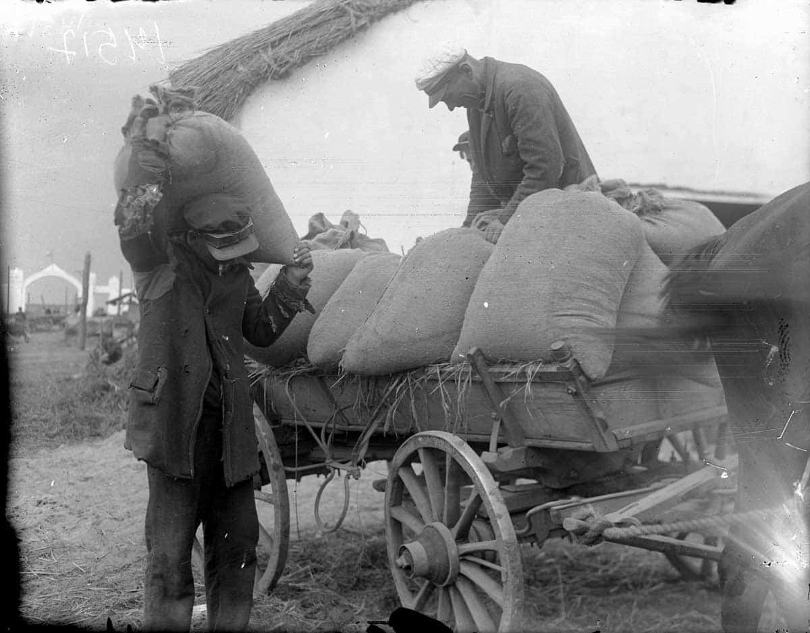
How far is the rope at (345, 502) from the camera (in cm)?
376.0
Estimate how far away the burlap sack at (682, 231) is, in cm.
329.9
